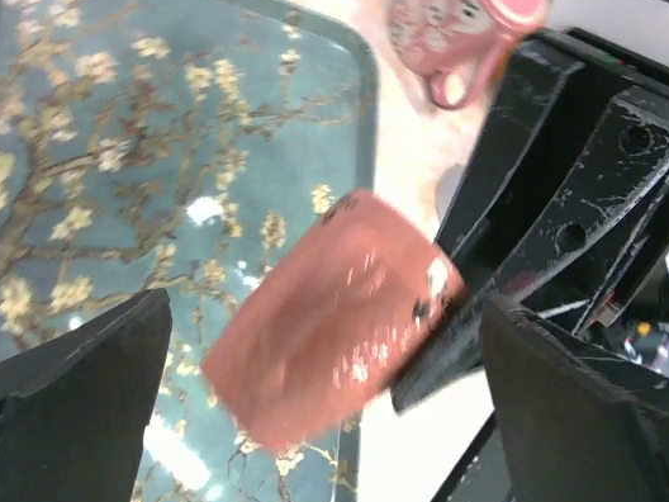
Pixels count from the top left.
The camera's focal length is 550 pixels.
Considering only the glossy pink paw-print mug seen at [473, 9] and the brown mug seen at [342, 312], is the glossy pink paw-print mug seen at [473, 9] in the background or the foreground?
the background
To find the glossy pink paw-print mug seen at [473, 9] in the image after spotting the brown mug seen at [342, 312], should I look right or left?
right
If the photo were rotated 90 degrees counterclockwise, would the glossy pink paw-print mug seen at [473, 9] appear above or below the brown mug seen at [342, 312]?
above
